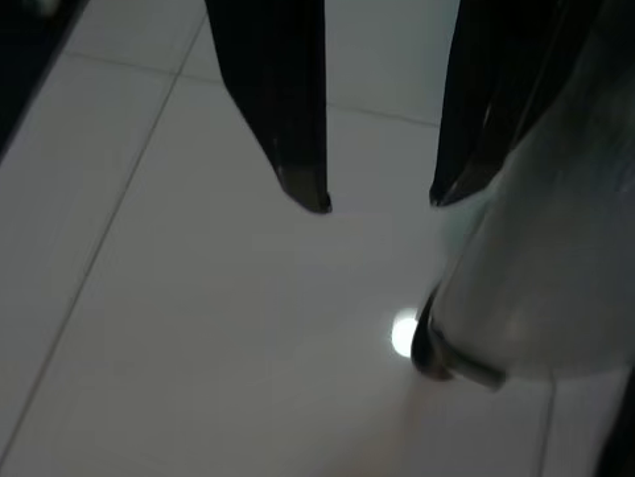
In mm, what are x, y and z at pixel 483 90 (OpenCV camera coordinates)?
(24, -22, 77)

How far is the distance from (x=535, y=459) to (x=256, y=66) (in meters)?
0.563

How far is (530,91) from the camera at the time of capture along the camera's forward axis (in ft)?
0.238

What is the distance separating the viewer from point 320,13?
7.5cm

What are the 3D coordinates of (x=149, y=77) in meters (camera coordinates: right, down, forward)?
(-0.228, -0.219, 0.730)

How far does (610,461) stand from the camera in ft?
1.660

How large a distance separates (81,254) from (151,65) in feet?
0.907

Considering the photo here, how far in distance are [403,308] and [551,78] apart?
1.714 feet

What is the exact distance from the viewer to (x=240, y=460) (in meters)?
0.550

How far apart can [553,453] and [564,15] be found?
22.18 inches

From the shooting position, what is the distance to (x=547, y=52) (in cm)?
6.8

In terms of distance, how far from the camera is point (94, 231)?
0.666 metres

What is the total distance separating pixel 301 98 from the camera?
0.078m

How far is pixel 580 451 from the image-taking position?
51.9cm

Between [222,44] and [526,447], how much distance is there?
0.562 m

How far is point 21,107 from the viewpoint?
73.7 centimetres

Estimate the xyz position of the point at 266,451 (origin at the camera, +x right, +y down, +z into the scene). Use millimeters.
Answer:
(-55, 227, 550)
